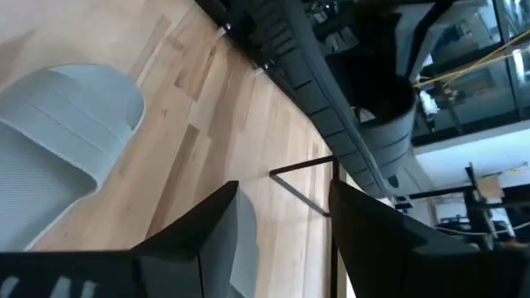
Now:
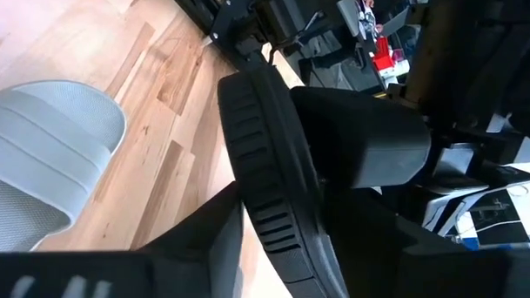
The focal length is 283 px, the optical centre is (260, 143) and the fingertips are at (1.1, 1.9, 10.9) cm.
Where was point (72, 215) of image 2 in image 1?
[98, 181]
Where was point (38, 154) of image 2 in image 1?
[69, 125]
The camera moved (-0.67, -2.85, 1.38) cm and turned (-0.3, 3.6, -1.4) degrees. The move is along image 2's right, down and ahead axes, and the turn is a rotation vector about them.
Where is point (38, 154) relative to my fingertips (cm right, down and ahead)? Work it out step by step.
Match in image 1: (69, 125)
Lens distortion: small
With the camera's turn undone = (69, 125) rotated by (0.3, -3.6, 1.4) degrees = (42, 118)
Shift in y = 118 - 154 = -36 px
Pixels from centre = 118 - 143 = -25 px
Depth = (focal length * move down - pixels from centre * move ahead) / shift = (283 * (-2.85) - (-25) * 1.38) / (-36) = (-806.55 - (-34.5)) / (-36) = -772.05 / (-36) = 21.4 cm
Right of the camera ~ -17.1 cm
Down from the camera ~ 0.8 cm
From the fingertips = (right, down, depth) - fingertips = (-17.1, 0.8, 21.4) - (1.1, 1.9, 10.9) = (-18.2, -1.1, 10.5) cm
Between the fingers? no
